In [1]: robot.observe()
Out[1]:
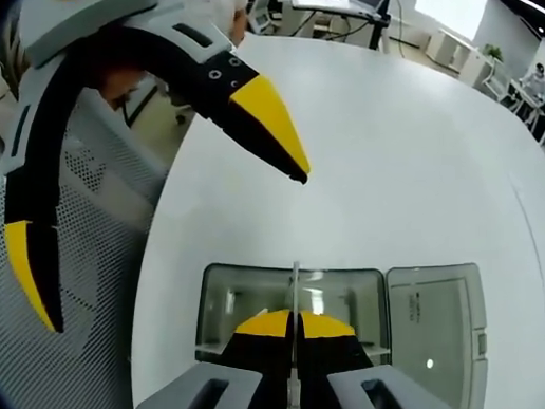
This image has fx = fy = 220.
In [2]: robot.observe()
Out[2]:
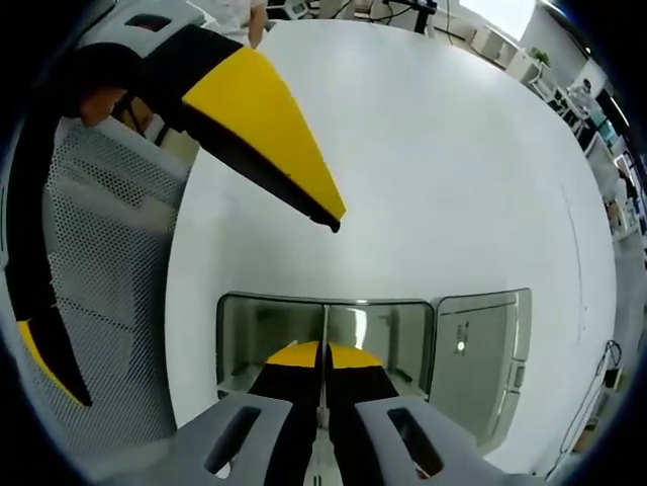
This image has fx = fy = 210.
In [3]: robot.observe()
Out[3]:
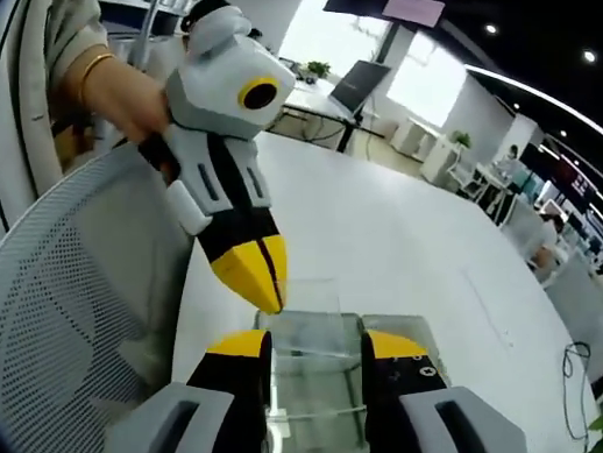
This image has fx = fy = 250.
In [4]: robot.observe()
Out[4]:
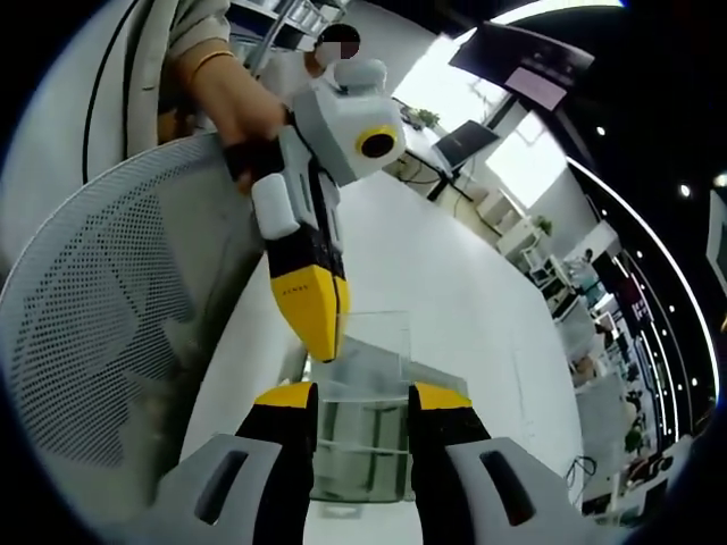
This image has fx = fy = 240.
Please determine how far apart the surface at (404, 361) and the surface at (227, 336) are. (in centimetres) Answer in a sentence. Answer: The straight-line distance between the surface at (404, 361) and the surface at (227, 336) is 18.3 centimetres.
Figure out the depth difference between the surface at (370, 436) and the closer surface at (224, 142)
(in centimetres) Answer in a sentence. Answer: The depth offset of the surface at (370, 436) relative to the surface at (224, 142) is 8.6 centimetres.
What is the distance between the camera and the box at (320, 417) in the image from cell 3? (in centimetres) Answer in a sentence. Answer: The box at (320, 417) in the image from cell 3 appears at a camera distance of 19.4 centimetres.
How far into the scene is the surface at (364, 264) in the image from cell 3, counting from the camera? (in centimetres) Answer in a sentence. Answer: The camera sees the surface at (364, 264) in the image from cell 3 at a depth of 40.4 centimetres.
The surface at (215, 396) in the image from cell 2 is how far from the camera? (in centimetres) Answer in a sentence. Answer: Looking through the camera, the surface at (215, 396) in the image from cell 2 is about 12.6 centimetres away.
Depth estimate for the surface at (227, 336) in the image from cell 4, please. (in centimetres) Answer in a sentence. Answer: The surface at (227, 336) in the image from cell 4 is at a depth of 21.1 centimetres.
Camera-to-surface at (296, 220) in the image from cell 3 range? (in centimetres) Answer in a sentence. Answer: The surface at (296, 220) in the image from cell 3 lies at roughly 43.6 centimetres from the camera.
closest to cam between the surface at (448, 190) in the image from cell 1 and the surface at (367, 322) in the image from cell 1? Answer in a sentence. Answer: Of the surface at (448, 190) in the image from cell 1 and the surface at (367, 322) in the image from cell 1, the one in front from the camera's view is the surface at (367, 322) in the image from cell 1.
